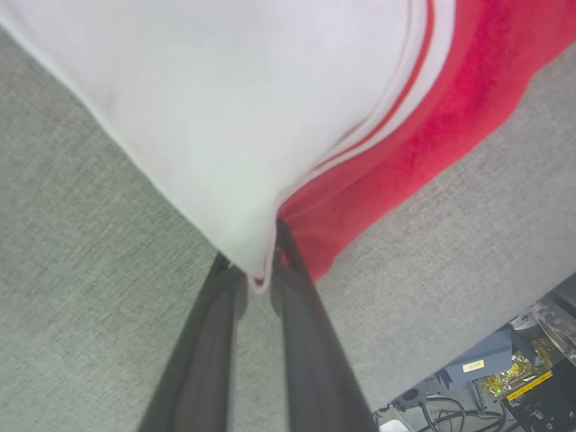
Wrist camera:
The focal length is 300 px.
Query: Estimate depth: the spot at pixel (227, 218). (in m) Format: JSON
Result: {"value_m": 0.101}
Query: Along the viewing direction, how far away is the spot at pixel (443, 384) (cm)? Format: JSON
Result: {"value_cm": 49.9}
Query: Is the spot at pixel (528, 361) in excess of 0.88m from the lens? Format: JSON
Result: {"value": false}
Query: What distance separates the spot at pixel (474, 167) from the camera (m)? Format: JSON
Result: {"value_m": 0.111}
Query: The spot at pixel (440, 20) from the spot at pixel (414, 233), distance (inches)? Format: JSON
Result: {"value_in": 2.9}
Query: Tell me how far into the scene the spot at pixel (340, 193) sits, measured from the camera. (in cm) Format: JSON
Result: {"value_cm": 10.7}
